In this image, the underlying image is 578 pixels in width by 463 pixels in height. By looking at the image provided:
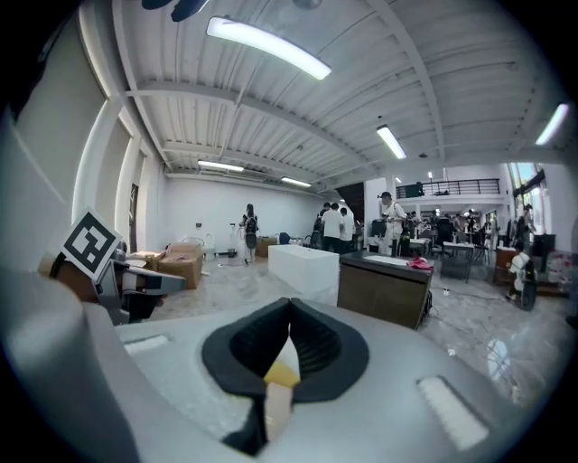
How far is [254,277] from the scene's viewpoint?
8.579ft

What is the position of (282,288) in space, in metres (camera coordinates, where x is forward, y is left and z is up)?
(2.155, 0.134, -0.900)

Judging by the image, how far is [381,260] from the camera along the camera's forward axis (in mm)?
1035

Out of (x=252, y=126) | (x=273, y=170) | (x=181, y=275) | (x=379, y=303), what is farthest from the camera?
(x=273, y=170)

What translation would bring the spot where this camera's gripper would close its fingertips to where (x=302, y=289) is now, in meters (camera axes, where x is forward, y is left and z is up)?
(1.878, -0.185, -0.806)

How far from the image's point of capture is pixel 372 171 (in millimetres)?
3396

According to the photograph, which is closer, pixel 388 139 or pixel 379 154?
pixel 388 139

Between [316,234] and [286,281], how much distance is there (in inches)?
63.86

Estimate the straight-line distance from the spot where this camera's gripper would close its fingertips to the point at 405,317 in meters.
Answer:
1.187

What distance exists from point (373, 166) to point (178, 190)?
6.052m

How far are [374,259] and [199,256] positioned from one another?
2.687 metres

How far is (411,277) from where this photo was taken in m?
0.736

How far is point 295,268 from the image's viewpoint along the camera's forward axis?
2.138 metres

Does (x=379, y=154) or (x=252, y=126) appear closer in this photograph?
(x=252, y=126)

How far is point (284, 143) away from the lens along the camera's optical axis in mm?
2733

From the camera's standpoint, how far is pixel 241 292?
193.9 centimetres

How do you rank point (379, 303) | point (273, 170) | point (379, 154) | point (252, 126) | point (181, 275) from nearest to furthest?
point (379, 303) → point (181, 275) → point (252, 126) → point (379, 154) → point (273, 170)

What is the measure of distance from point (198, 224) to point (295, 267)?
11.936 ft

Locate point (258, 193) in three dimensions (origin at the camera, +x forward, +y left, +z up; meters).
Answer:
(4.830, 1.161, 1.444)

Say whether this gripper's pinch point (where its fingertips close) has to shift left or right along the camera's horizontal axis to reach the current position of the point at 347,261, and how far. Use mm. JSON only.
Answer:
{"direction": "right", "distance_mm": 536}

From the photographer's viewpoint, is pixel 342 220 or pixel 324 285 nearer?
pixel 324 285

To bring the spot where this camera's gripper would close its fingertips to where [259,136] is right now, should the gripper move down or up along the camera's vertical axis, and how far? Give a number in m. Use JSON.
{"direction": "up", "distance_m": 2.074}

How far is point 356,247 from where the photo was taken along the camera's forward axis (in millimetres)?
4331

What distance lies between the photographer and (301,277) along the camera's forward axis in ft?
6.591

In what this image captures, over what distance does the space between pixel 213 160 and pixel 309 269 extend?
3.711 m

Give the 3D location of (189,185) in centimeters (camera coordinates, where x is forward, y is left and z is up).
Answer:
(371.1, 328.5, 154.3)

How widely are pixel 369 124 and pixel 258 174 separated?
3.424 metres
